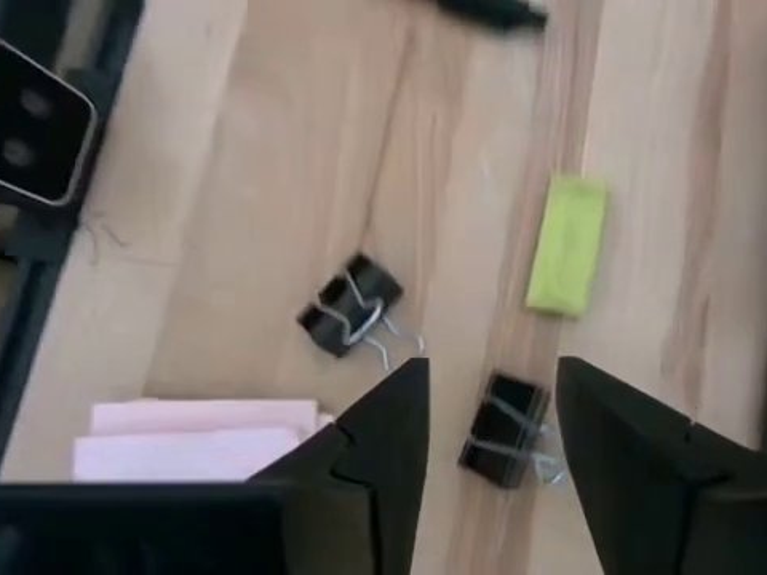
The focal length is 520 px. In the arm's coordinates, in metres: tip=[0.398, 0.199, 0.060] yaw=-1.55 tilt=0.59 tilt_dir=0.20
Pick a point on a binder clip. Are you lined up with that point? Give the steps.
Binder clip: at (499, 430)
Spot straight below the gripper: (496, 386)
Error right in the image ≈ 0.001 m
Error up in the image ≈ -0.013 m
Image right, in the arm's axes = (cos(yaw), sin(yaw)) = (cos(-1.55), sin(-1.55)) = (0.021, -1.000)
Image up, in the arm's axes = (-sin(yaw), cos(yaw)) = (1.000, 0.021)
Move = error right × image right + error up × image up = 0.001 × (0.021, -1.000) + (-0.013) × (1.000, 0.021) = (-0.013, -0.001) m
Goal = tip + move = (0.398, 0.199) + (-0.013, -0.001) = (0.385, 0.198) m
Distance to move = √((-0.013)² + (-0.001)²) = 0.013 m
Lined up (within 0.02 m)? 0.013 < 0.02, so yes
